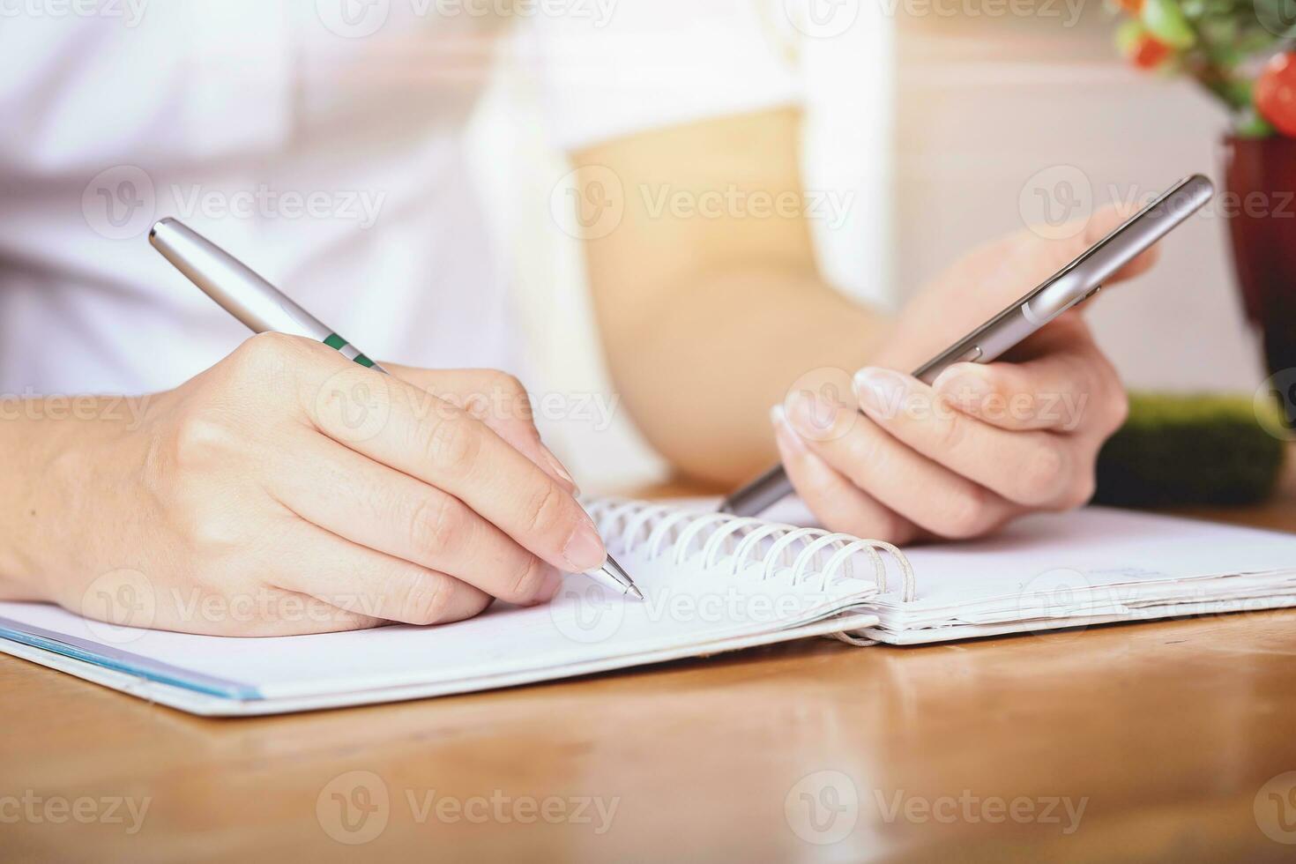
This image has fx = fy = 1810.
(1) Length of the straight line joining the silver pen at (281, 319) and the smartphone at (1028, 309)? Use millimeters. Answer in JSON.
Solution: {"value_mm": 173}
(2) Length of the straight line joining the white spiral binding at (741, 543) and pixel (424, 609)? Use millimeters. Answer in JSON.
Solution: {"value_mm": 76}
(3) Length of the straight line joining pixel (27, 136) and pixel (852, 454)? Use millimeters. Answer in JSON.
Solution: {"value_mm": 307}
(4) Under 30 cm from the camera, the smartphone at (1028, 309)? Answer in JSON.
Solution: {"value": false}
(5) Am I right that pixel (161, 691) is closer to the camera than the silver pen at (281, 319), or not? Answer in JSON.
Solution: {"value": true}
